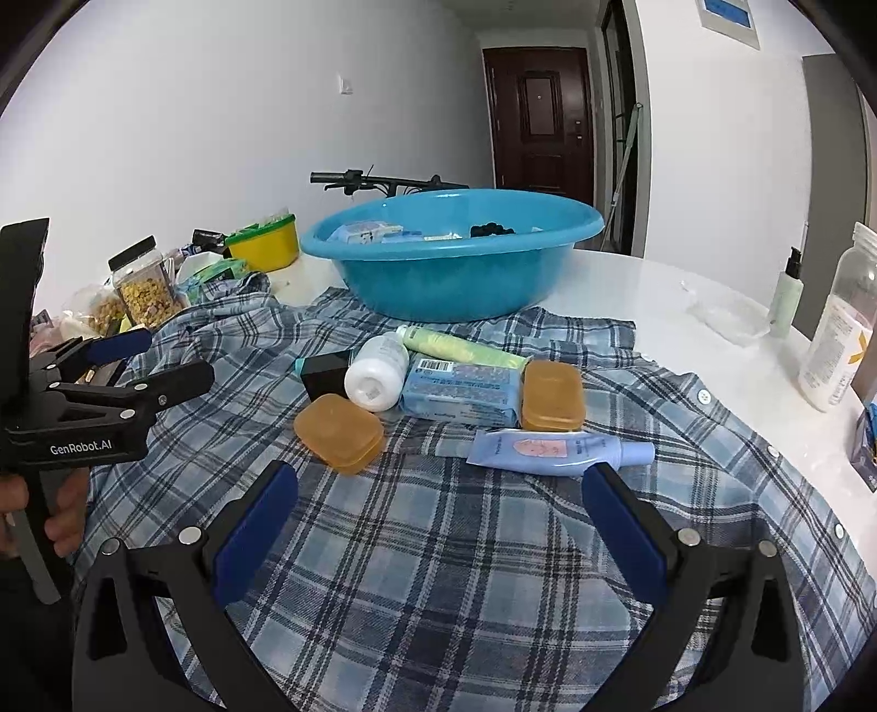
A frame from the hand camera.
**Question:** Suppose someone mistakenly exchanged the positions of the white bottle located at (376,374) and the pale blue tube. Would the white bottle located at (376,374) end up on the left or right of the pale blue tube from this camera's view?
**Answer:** right

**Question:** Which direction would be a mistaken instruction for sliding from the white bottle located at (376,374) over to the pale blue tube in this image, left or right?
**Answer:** left

